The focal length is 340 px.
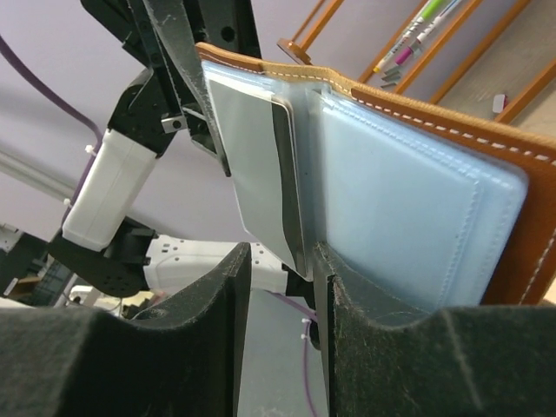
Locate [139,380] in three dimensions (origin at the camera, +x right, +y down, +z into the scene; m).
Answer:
(-0.018, 0.021, 0.043)

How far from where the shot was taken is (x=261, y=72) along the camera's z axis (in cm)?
12.6

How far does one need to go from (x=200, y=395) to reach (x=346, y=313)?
3.4 cm

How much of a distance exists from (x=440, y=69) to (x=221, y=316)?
2.254 ft

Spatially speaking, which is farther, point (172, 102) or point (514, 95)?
point (514, 95)

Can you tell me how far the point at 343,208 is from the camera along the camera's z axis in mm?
115

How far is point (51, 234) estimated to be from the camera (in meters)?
0.94

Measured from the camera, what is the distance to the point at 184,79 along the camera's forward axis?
0.20 m

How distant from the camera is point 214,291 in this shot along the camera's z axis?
9.1 cm

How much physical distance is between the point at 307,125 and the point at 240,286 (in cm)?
5.8

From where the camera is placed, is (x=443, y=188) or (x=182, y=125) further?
(x=182, y=125)

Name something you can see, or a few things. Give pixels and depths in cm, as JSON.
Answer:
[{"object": "dark glossy credit card", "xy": [287, 174], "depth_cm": 13.1}]

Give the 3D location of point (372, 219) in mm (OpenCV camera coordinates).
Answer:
(27, 2, 104)

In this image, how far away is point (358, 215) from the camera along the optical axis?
109mm

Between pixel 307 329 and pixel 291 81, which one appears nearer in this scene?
pixel 291 81

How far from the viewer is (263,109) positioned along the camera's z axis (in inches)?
4.99

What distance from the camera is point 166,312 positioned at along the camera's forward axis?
75mm

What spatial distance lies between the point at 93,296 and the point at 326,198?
4.051ft
